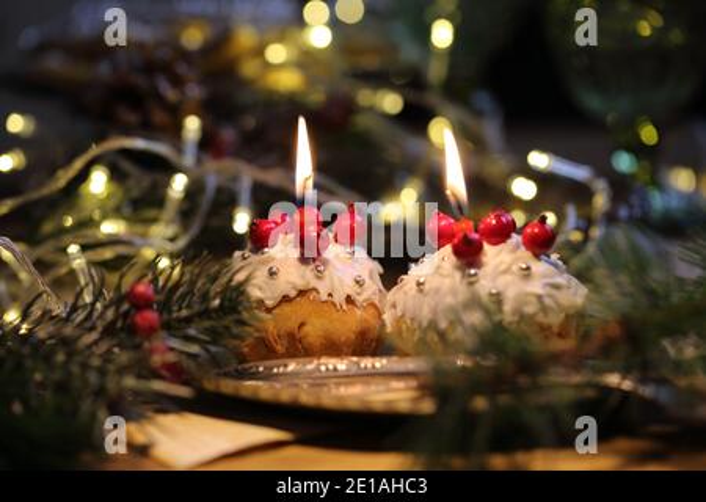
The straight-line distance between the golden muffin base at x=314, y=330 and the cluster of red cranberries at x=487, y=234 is 4 inches.
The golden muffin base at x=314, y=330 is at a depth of 34 inches.
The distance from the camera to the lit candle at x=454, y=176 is 33 inches.
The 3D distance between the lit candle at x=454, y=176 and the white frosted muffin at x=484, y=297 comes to 3 inches.
